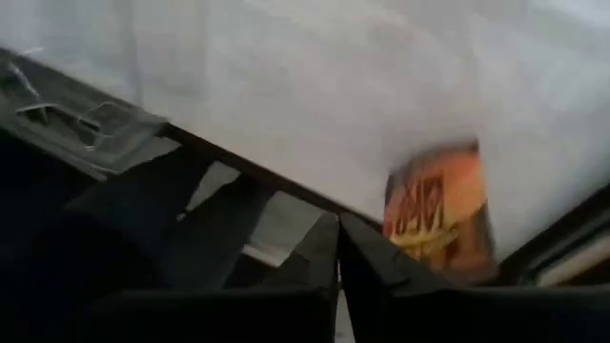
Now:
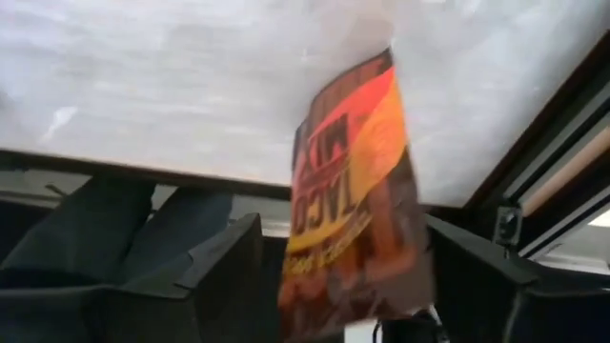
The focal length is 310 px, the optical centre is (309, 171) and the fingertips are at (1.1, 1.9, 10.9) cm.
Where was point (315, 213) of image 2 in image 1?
[414, 226]
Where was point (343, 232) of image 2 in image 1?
[436, 241]
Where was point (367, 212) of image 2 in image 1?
[455, 233]
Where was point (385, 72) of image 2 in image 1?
[473, 155]
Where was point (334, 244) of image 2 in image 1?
[427, 245]
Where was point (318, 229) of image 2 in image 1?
[416, 235]
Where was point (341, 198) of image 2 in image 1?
[435, 221]
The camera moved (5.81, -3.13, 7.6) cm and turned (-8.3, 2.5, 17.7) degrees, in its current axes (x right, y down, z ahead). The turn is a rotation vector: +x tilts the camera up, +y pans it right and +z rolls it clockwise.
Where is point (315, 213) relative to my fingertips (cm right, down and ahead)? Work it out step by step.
Same point in image 1: (414, 226)
Lens distortion: small
With the camera's turn undone = (414, 226) rotated by (8.3, -2.5, -17.7) degrees = (403, 149)
Shift in x = 403 − 315 = 88 px
Pixels from centre = 403 − 309 = 94 px
Depth = (focal length × move right − pixels from centre × move ahead) ÷ shift = (310 × 5.81 − 94 × 7.6) ÷ 88 = (1801.1 − 714.4) ÷ 88 = 1086.7 ÷ 88 = 12.3 cm
Right of the camera = (x − centre x) × depth ÷ focal length = (315 − 309) × 12.3 ÷ 310 = 0.2 cm
Down from the camera = (y − centre y) × depth ÷ focal length = (213 − 171) × 12.3 ÷ 310 = 1.7 cm
From the fingertips = (right, down, depth) − fingertips = (0.2, 1.7, 12.3) − (1.1, 1.9, 10.9) = (-0.9, -0.2, 1.4) cm
Between the fingers? maybe
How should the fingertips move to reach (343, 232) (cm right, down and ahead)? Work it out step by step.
Same point in image 1: (436, 241)
Lens distortion: small
With the camera's turn undone = (436, 241) rotated by (8.3, -2.5, -17.7) degrees = (427, 157)
Shift in x = 427 − 343 = 84 px
Pixels from centre = 427 − 309 = 118 px
Depth = (focal length × move right − pixels from centre × move ahead) ÷ shift = (310 × 5.81 − 118 × 7.6) ÷ 84 = (1801.1 − 896.8) ÷ 84 = 904.3 ÷ 84 = 10.8 cm
Right of the camera = (x − centre x) × depth ÷ focal length = (343 − 309) × 10.8 ÷ 310 = 1.2 cm
Down from the camera = (y − centre y) × depth ÷ focal length = (232 − 171) × 10.8 ÷ 310 = 2.1 cm
From the fingertips = (right, down, depth) − fingertips = (1.2, 2.1, 10.8) − (1.1, 1.9, 10.9) = (0.1, 0.2, -0.1) cm
Between the fingers? yes
